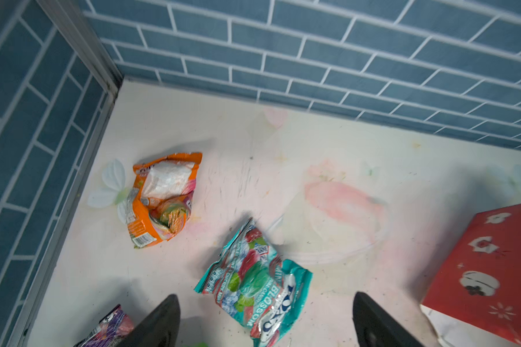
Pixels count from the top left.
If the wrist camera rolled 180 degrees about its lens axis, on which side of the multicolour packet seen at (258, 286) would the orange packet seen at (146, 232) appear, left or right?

right

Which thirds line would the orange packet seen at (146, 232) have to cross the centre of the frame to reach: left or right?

right

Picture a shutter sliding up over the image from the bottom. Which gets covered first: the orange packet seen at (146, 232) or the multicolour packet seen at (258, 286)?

the multicolour packet

